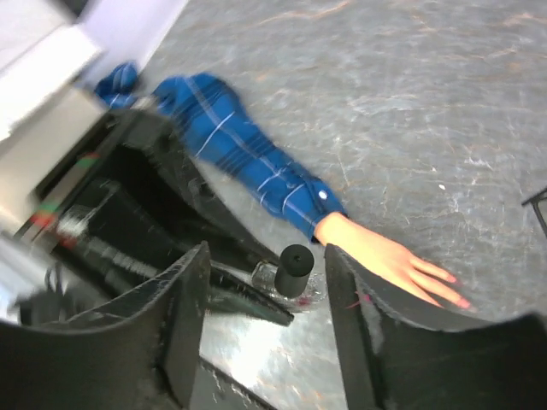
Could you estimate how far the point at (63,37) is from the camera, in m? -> Looks like 0.091 m.
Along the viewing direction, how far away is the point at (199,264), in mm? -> I'd say 127 mm.
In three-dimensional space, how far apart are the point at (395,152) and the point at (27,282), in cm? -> Best guess: 64.1 cm.
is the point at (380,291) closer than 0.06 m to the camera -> No.
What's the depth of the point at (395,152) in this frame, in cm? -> 48.0 cm.
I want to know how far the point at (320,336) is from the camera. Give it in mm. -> I'd estimate 426 mm.
